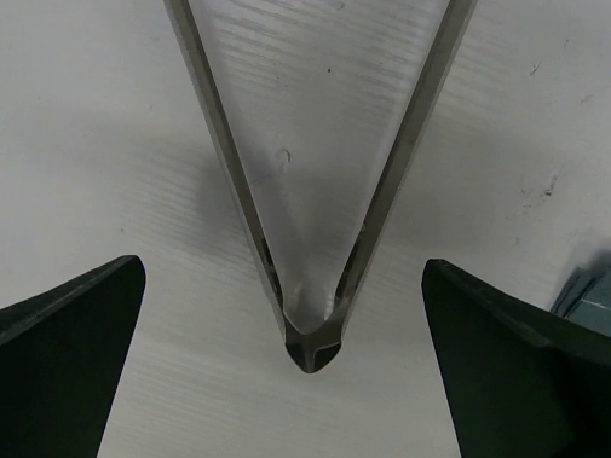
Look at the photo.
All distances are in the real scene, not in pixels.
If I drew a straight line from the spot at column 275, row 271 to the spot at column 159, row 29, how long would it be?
3.9 inches
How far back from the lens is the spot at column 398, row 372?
8.0 inches
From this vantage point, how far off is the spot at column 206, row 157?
6.9 inches
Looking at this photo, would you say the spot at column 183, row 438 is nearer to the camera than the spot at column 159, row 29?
no
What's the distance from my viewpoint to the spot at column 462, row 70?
6.3 inches
